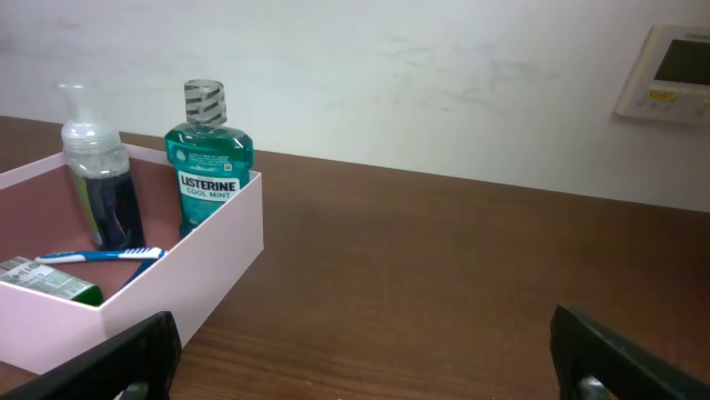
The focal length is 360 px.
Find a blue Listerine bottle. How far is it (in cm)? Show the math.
Position in the image: (211, 148)
Edges: (170, 160), (252, 147)
Apparent size = sqrt((252 - 170)^2 + (160 - 147)^2) = 83 px
True size: about 7.5 cm
Depth = focal length * true size / apparent size = 360 * 7.5 / 83 = 32.5 cm
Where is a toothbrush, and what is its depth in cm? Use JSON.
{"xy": [144, 253], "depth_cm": 34.5}
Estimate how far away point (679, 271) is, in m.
0.432
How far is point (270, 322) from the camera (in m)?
0.306
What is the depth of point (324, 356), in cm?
28.3
